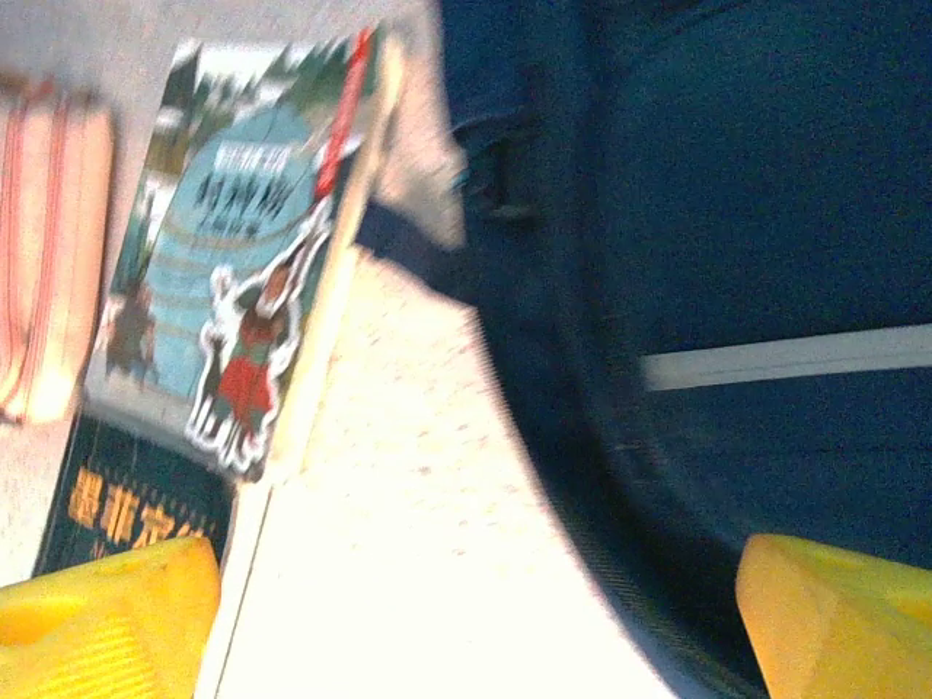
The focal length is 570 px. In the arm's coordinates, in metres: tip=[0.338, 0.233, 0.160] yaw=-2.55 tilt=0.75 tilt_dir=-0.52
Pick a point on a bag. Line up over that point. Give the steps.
Bag: pixel (56, 134)
Going straight down, the gripper lands at: (584, 522)
Error right in the picture ~ -0.324 m
Error up in the picture ~ 0.224 m
Picture right, in the arm's axes = (cos(yaw), sin(yaw)) = (cos(-2.55), sin(-2.55)) = (-0.830, -0.558)
Picture up, in the arm's axes = (-sin(yaw), cos(yaw)) = (0.558, -0.830)
Move = error right * picture right + error up * picture up = -0.324 * (-0.830, -0.558) + 0.224 * (0.558, -0.830) = (0.394, -0.005) m
Goal = tip + move = (0.338, 0.233) + (0.394, -0.005) = (0.732, 0.228) m
Distance to move = sqrt(0.394**2 + (-0.005)**2) = 0.394 m
Lined up to begin with (within 0.02 m)? 0.394 >= 0.02, so no
